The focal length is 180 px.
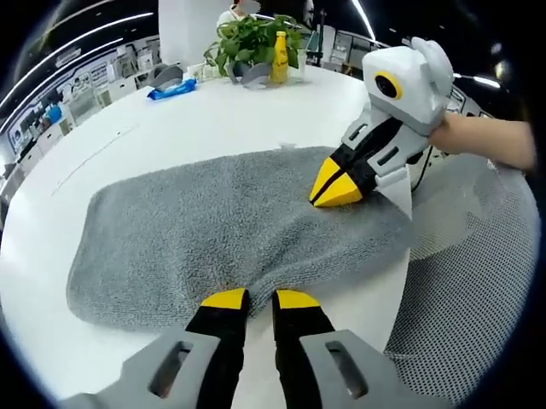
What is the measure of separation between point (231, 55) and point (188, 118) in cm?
37.0

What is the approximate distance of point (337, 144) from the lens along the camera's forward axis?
28.6 cm

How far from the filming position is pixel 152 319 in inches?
3.80

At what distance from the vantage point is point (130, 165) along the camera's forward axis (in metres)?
0.223

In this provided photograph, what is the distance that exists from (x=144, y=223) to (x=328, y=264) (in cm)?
17.5

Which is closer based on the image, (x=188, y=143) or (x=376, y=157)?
(x=376, y=157)

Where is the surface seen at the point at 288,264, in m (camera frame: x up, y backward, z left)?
(-0.044, -0.134, -0.017)

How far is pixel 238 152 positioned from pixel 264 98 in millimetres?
272

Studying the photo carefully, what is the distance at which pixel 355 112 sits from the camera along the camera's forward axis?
42.8 centimetres

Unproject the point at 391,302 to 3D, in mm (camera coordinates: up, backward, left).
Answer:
(-94, -126, -122)

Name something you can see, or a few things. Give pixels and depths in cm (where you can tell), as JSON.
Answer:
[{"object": "plant", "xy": [248, 39]}, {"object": "white desk", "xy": [171, 120], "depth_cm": 32.1}]

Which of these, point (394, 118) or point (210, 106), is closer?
point (394, 118)

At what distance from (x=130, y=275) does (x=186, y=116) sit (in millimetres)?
342

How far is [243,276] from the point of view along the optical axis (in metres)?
0.126

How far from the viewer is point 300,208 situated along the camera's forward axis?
17.3 cm

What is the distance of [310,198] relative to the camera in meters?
0.182

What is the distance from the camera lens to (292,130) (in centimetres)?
30.0

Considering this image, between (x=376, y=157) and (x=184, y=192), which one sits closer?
(x=376, y=157)
